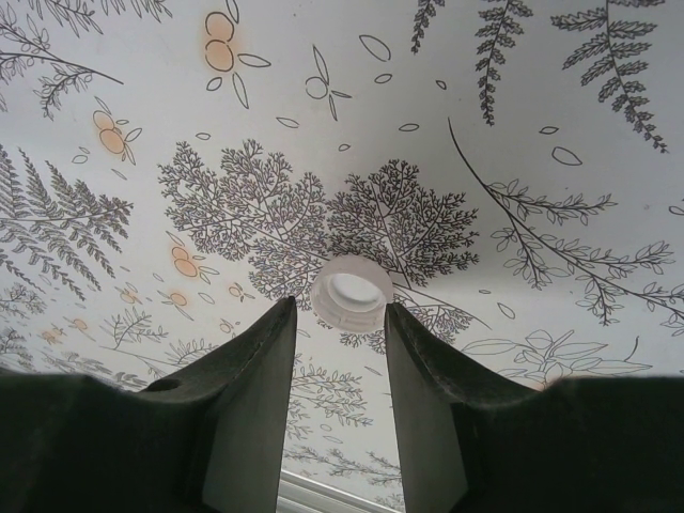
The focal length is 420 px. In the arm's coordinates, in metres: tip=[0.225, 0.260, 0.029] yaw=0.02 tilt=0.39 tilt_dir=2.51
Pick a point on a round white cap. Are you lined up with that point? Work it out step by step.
Round white cap: at (352, 292)
Going straight down, the gripper lands at: (352, 281)
Offset right in the picture ≈ 0.000 m
Offset up in the picture ≈ -0.006 m
Picture right, in the arm's axes = (cos(yaw), sin(yaw)) = (cos(0.02), sin(0.02)) = (1.000, 0.020)
Picture up, in the arm's axes = (-sin(yaw), cos(yaw)) = (-0.020, 1.000)
Move = offset right × picture right + offset up × picture up = 0.000 × (1.000, 0.020) + (-0.006) × (-0.020, 1.000) = (0.000, -0.006) m
Goal = tip + move = (0.225, 0.260) + (0.000, -0.006) = (0.225, 0.254) m
Length of the move = √(0.000² + (-0.006)²) = 0.006 m
Lined up (within 0.02 m)? 0.006 < 0.02, so yes
